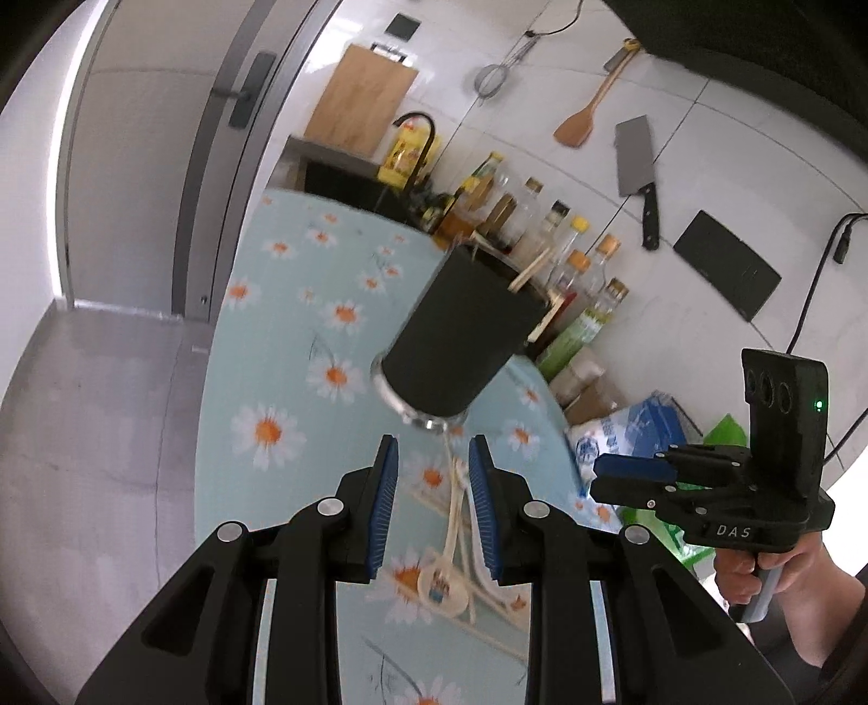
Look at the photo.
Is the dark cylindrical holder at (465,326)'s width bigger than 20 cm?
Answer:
no
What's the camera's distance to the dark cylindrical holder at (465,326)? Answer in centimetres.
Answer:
26.9 cm
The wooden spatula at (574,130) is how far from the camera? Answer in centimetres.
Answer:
56.3 cm
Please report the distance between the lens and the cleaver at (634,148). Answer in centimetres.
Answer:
44.6 cm
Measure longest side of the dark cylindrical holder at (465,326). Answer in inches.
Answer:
7.4 in
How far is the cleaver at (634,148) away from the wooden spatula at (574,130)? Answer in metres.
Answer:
0.175 m
